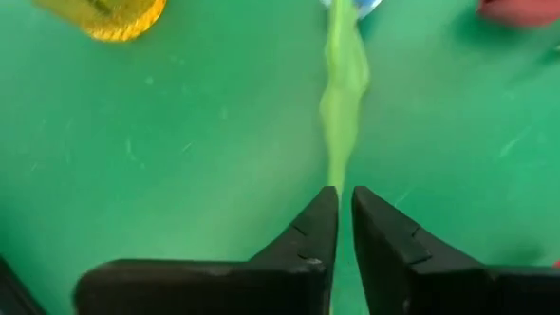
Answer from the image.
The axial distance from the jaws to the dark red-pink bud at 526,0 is 5 cm.
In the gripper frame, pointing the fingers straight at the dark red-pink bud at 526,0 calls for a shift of 9 cm right and 7 cm up.
